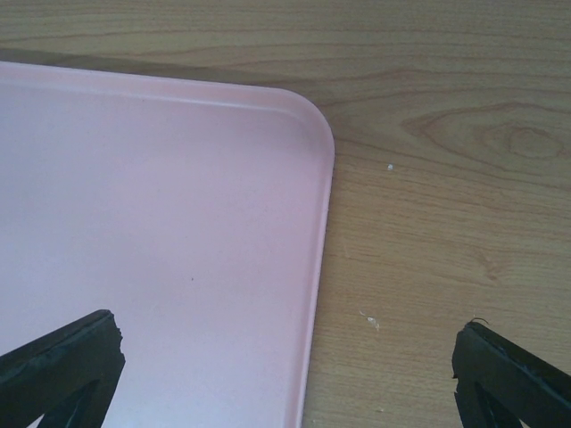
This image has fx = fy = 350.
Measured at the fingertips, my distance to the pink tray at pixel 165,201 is 5.1 inches.
